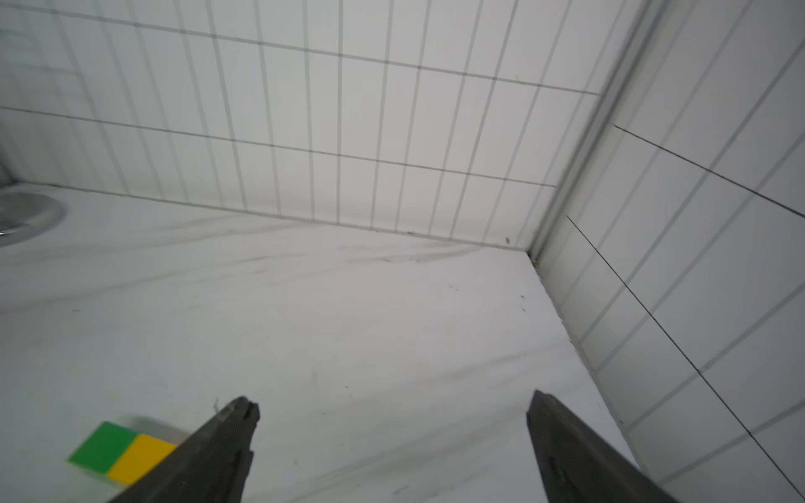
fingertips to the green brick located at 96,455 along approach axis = 3.0 in
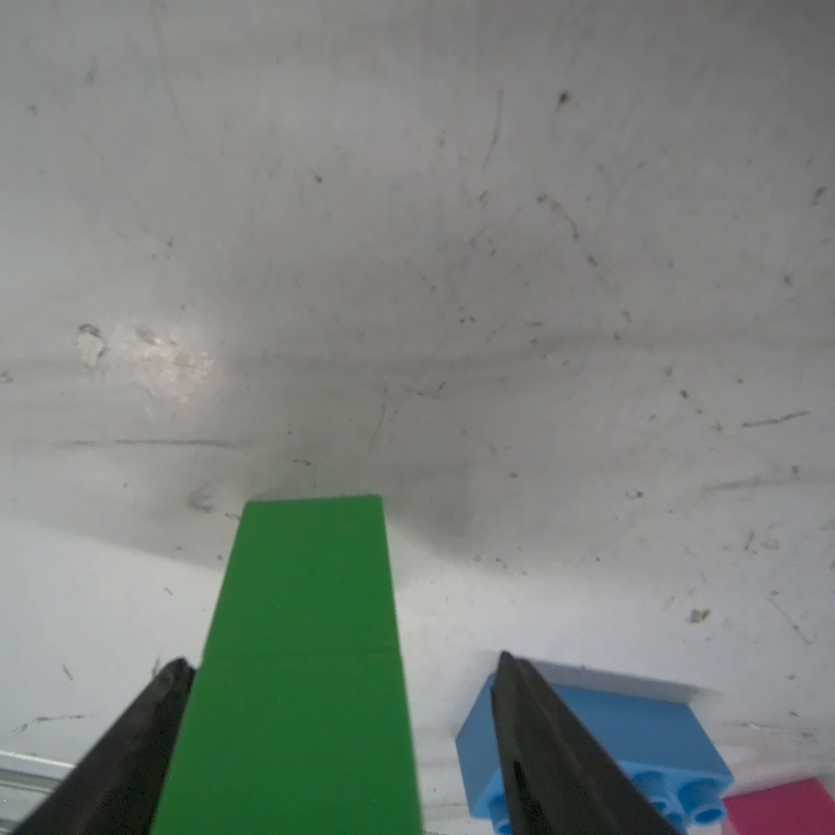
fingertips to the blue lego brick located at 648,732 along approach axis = 0.6 in
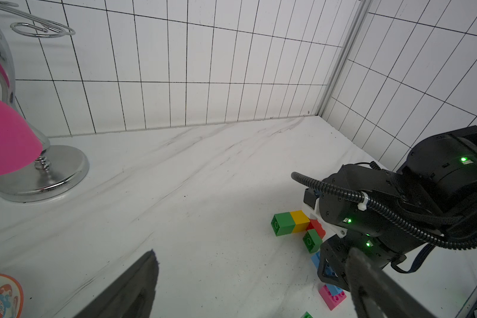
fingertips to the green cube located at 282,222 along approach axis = 9.6 in
